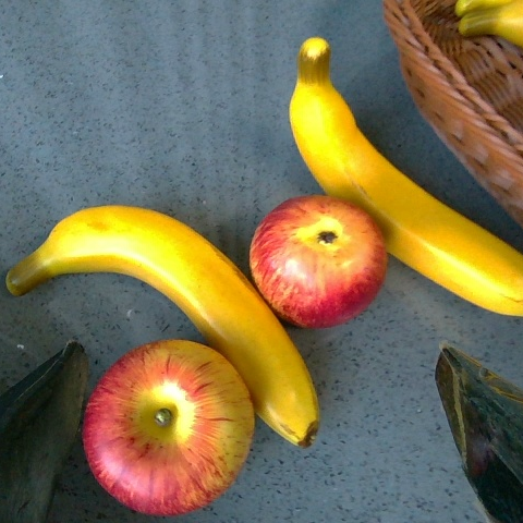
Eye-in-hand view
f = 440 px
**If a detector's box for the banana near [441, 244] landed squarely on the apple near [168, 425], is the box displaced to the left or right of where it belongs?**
left

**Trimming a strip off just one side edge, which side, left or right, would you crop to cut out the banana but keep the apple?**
right

